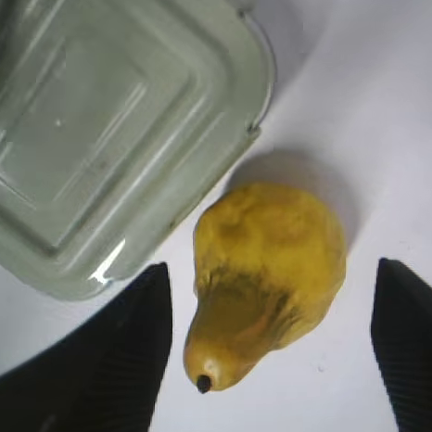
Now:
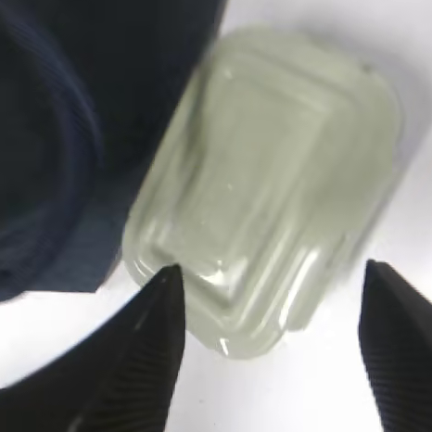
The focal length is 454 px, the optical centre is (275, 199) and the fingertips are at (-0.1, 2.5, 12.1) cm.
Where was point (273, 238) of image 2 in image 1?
[113, 194]
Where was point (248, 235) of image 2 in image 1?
[81, 185]
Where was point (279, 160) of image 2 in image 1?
[127, 107]
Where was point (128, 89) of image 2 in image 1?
out of view
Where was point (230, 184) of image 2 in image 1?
[59, 120]
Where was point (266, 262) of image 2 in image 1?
[102, 217]
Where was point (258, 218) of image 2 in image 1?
[95, 167]
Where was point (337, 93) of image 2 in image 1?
[207, 42]
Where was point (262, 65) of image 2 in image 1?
out of view
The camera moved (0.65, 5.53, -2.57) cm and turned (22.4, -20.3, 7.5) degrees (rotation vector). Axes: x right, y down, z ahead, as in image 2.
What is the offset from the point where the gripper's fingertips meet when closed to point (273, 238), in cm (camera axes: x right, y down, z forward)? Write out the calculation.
Match in image 1: (113, 194)
Lens distortion: small
Corrected for the turn = (113, 194) rotated by (-22.4, 20.3, -7.5) degrees = (289, 388)
Disparity in y = 388 − 238 = 150 px
Pixels from centre = 388 − 199 = 189 px
Depth = (focal length × move down − pixels from centre × move ahead) ÷ disparity = (454 × 5.53 − 189 × (-2.57)) ÷ 150 = (2510.62 − (-485.73)) ÷ 150 = 2996.35 ÷ 150 = 20.0 cm
Right of the camera = (x − centre x) × depth ÷ focal length = (273 − 275) × 20.0 ÷ 454 = -0.1 cm
Down from the camera = (y − centre y) × depth ÷ focal length = (238 − 199) × 20.0 ÷ 454 = 1.7 cm
Offset = (right, down, depth) − fingertips = (-0.1, 1.7, 20.0) − (-0.1, 2.5, 12.1) = (0.0, -0.8, 7.9) cm
If I closed now, would that point be between the fingertips? no
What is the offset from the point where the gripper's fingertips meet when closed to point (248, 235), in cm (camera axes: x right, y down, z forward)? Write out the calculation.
Match in image 1: (81, 185)
Lens distortion: small
Corrected for the turn = (81, 185) rotated by (-22.4, 20.3, -7.5) degrees = (258, 380)
Disparity in y = 380 − 235 = 145 px
Pixels from centre = 380 − 199 = 181 px
Depth = (focal length × move down − pixels from centre × move ahead) ÷ disparity = (454 × 5.53 − 181 × (-2.57)) ÷ 145 = (2510.62 − (-465.17)) ÷ 145 = 2975.79 ÷ 145 = 20.5 cm
Right of the camera = (x − centre x) × depth ÷ focal length = (248 − 275) × 20.5 ÷ 454 = -1.2 cm
Down from the camera = (y − centre y) × depth ÷ focal length = (235 − 199) × 20.5 ÷ 454 = 1.6 cm
Offset = (right, down, depth) − fingertips = (-1.2, 1.6, 20.5) − (-0.1, 2.5, 12.1) = (-1.1, -0.9, 8.4) cm
If I closed now, would that point be between the fingertips? no
